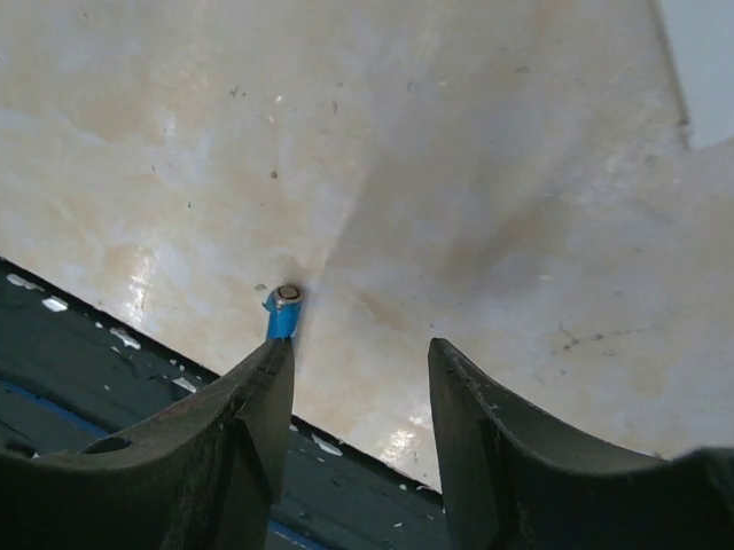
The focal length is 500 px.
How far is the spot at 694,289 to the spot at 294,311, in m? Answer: 0.125 meters
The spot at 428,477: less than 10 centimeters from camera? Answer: no
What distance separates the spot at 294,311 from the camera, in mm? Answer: 174 millimeters
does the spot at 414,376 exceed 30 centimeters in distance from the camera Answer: no
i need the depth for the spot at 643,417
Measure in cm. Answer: 16.6 centimeters
